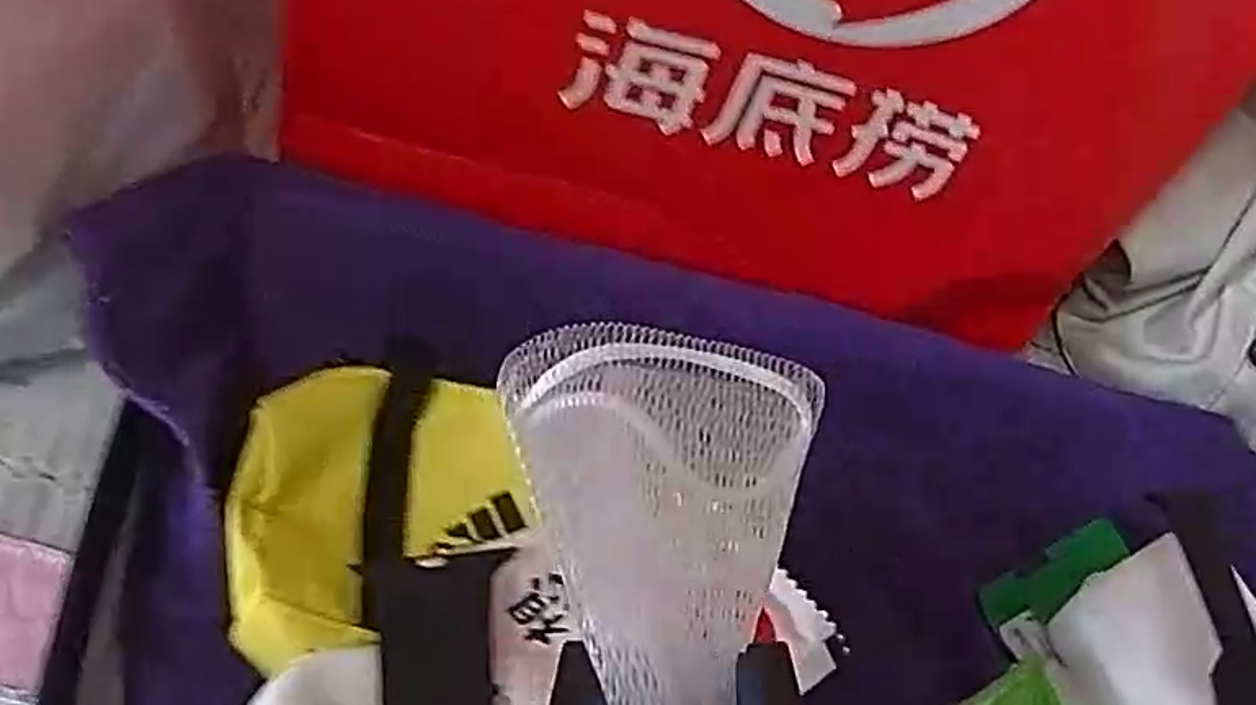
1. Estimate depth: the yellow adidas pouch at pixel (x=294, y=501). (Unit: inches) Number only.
7.5
